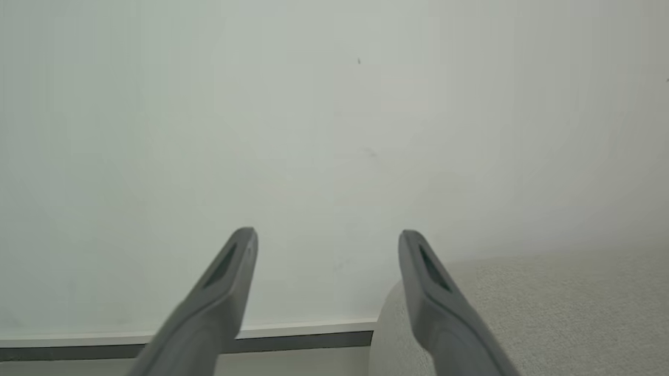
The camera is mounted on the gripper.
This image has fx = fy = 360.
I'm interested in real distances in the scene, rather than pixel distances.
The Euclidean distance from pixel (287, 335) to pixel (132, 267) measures 35cm.
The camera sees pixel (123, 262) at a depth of 73cm.
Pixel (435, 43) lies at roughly 61cm from the camera.
